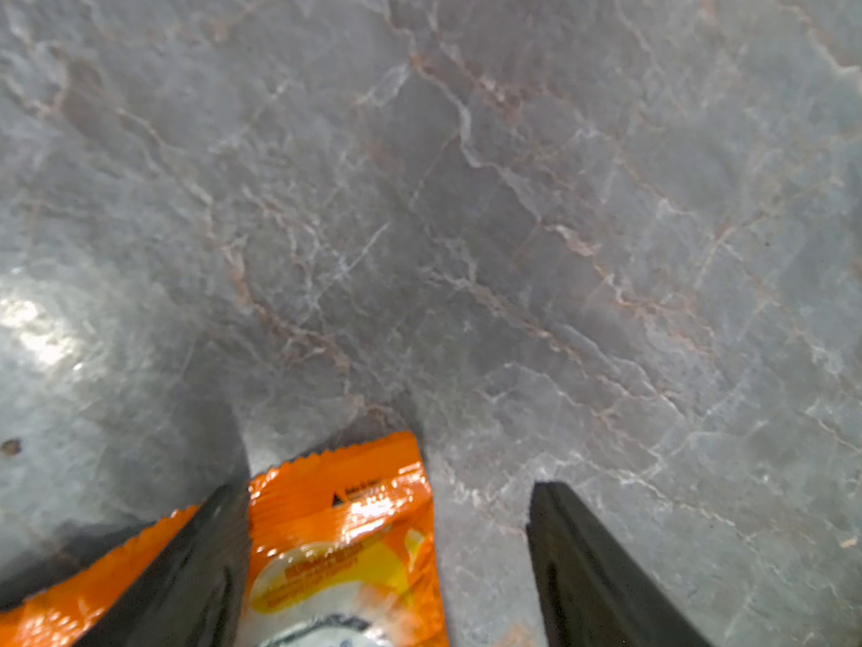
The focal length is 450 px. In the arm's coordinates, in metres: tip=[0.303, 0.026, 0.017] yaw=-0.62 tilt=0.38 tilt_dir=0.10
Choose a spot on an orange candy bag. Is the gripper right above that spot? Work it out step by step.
Orange candy bag: pixel (341, 609)
Spot straight below the gripper: (377, 501)
Error right in the image ~ -0.010 m
Error up in the image ~ -0.017 m
Image right, in the arm's axes = (cos(yaw), sin(yaw)) = (cos(-0.62), sin(-0.62)) = (0.814, -0.581)
Image up, in the arm's axes = (-sin(yaw), cos(yaw)) = (0.581, 0.814)
Move = error right * image right + error up * image up = -0.010 * (0.814, -0.581) + (-0.017) * (0.581, 0.814) = (-0.018, -0.008) m
Target = tip + move = (0.303, 0.026) + (-0.018, -0.008) = (0.285, 0.018) m
Length of the move = sqrt((-0.018)**2 + (-0.008)**2) = 0.01970 m
Lined up (within 0.02 m)? 0.01970 < 0.02, so yes
